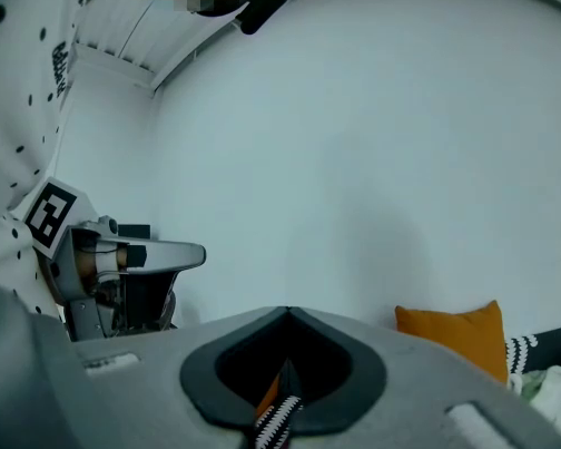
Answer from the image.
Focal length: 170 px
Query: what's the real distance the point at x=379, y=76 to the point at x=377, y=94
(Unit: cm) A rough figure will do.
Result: 9 centimeters
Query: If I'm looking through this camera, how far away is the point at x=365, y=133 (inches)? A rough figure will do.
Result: 19 inches
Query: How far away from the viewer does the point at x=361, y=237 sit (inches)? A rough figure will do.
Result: 20 inches
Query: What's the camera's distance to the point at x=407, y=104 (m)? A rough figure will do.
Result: 0.39 meters
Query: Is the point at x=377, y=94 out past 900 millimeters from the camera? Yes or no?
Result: no
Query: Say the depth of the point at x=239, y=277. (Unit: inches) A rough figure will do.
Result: 30 inches
